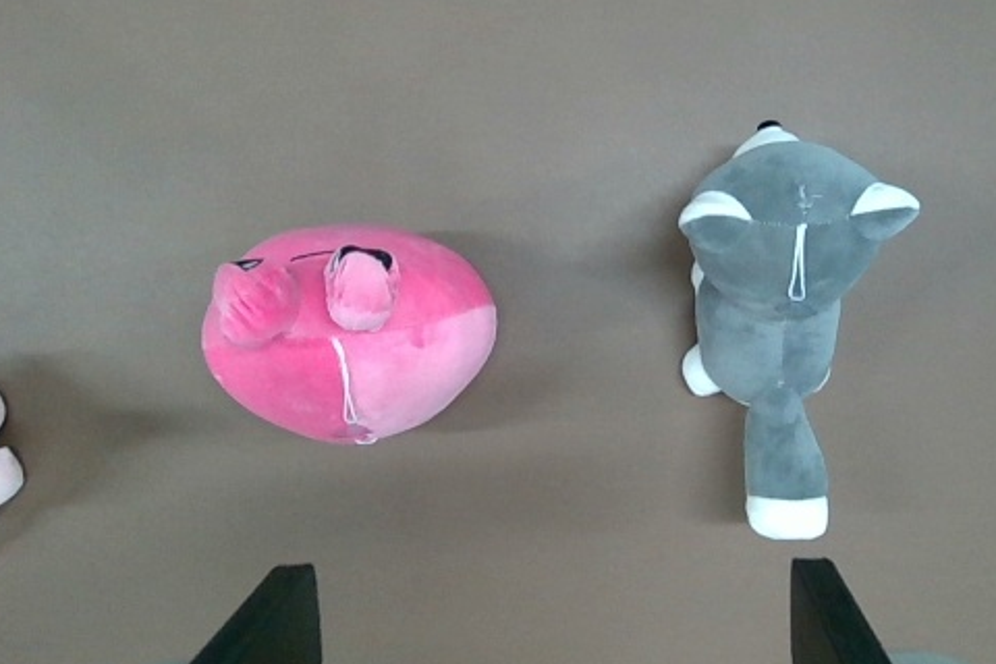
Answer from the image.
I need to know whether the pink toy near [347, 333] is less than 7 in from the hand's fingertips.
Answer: no
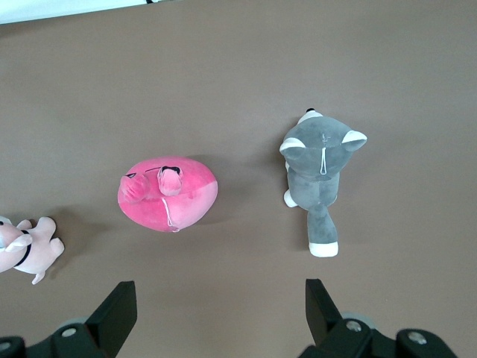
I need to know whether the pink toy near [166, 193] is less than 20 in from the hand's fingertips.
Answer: yes
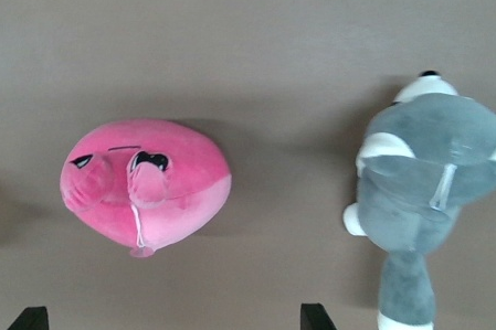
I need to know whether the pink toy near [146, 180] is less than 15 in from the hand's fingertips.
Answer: yes
